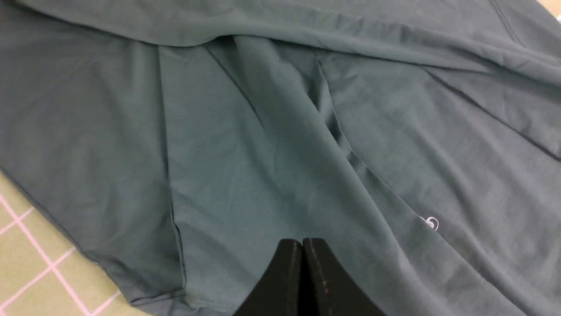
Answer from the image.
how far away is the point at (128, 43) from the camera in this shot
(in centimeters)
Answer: 36 cm
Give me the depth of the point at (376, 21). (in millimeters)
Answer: 363 mm
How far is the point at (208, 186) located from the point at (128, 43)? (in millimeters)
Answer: 166 mm
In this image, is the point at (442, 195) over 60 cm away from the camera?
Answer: nope
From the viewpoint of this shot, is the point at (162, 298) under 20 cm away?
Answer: nope
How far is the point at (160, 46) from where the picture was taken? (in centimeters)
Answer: 36 cm
